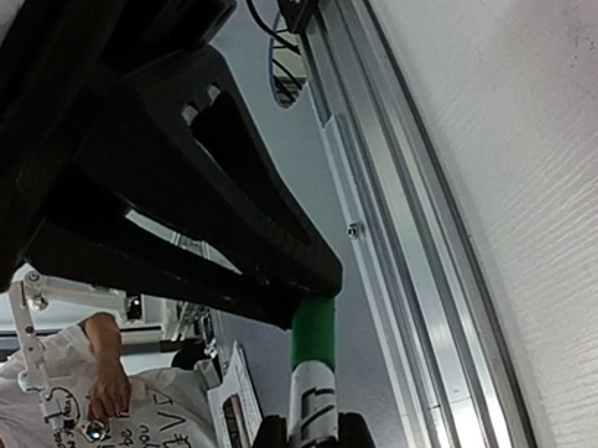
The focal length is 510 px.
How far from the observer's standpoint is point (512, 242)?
0.22m

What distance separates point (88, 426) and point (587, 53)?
101.8 centimetres

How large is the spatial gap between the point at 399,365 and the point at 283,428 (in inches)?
8.89

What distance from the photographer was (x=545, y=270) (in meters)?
0.20

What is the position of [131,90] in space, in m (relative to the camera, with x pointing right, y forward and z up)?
(-0.034, 0.095, 0.026)

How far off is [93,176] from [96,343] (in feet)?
3.18

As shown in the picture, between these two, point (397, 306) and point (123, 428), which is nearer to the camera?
point (397, 306)

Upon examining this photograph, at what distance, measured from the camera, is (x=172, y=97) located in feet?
0.35

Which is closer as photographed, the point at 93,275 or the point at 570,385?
the point at 93,275

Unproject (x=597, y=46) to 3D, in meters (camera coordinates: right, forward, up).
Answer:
(0.118, 0.166, 0.068)

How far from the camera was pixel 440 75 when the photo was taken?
26.3 cm

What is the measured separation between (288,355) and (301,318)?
0.36 metres

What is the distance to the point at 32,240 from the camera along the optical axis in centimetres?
11.1

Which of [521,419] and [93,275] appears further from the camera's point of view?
[521,419]

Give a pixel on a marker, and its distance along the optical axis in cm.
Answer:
(314,410), 10.0 cm

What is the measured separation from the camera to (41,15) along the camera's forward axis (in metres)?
0.08

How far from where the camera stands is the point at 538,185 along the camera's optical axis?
20.5 cm

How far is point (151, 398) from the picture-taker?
0.96 meters
